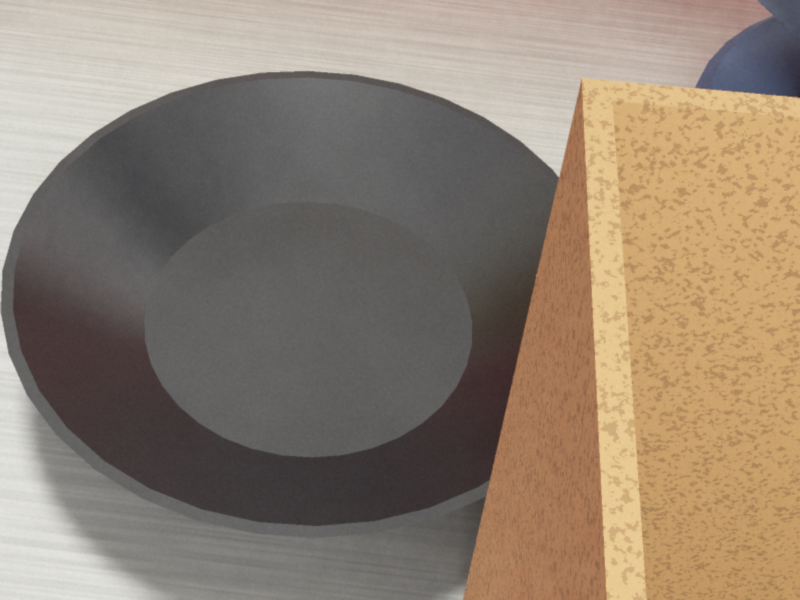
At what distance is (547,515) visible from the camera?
0.629 ft

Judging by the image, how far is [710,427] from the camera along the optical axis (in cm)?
25.0

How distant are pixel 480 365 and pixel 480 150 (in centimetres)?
6.7

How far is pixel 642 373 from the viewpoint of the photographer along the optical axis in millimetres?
239

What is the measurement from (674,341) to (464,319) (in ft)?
0.500

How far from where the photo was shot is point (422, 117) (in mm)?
407

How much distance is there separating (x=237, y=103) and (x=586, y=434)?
0.260m

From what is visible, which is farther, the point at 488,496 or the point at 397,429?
the point at 397,429

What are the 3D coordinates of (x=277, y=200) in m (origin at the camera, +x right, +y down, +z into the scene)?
(-0.035, -0.028, 0.404)

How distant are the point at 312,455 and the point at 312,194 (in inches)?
3.48

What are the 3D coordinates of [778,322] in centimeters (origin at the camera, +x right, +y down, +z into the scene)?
(6.0, 0.4, 22.7)

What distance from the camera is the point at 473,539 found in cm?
34.3

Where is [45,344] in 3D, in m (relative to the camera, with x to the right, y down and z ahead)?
(-0.087, 0.011, 0.347)

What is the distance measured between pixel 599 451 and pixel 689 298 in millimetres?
74

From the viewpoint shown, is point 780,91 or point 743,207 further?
point 780,91

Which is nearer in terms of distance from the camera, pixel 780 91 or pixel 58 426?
pixel 58 426

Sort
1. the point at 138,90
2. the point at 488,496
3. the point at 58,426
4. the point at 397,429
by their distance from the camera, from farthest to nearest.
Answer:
the point at 138,90
the point at 397,429
the point at 58,426
the point at 488,496

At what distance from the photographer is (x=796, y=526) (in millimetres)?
273

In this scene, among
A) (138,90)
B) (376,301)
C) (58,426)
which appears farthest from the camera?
(138,90)

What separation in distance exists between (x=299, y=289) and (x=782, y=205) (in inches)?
7.72

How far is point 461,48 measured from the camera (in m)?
0.460

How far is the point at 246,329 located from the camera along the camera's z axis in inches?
14.72

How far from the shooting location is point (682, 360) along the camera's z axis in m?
0.236
